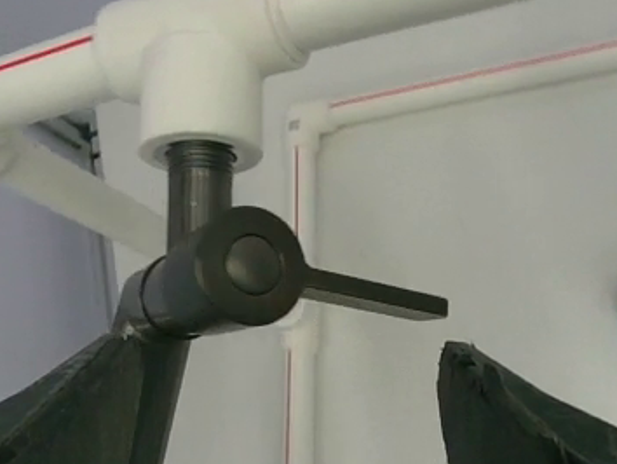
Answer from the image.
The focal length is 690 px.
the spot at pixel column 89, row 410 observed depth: 4.4 inches
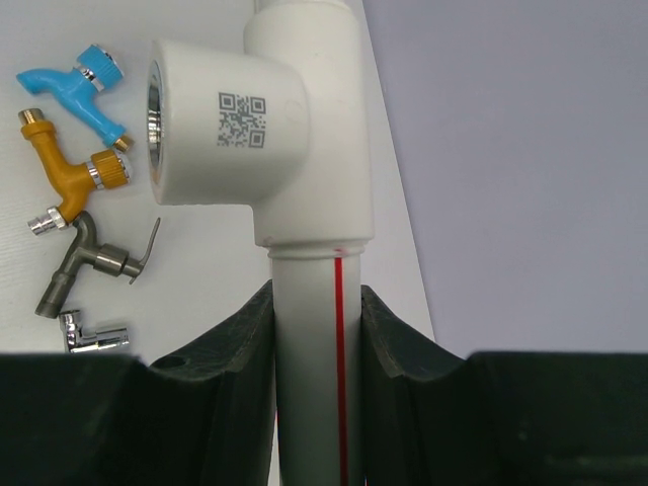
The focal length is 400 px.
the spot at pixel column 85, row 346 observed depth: 15.4 inches
